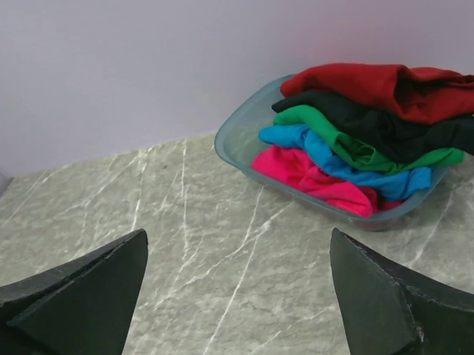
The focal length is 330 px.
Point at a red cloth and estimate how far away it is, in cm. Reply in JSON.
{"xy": [427, 96], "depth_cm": 41.8}
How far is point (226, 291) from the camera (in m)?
0.477
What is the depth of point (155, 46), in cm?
60.2
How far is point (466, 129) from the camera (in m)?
0.384
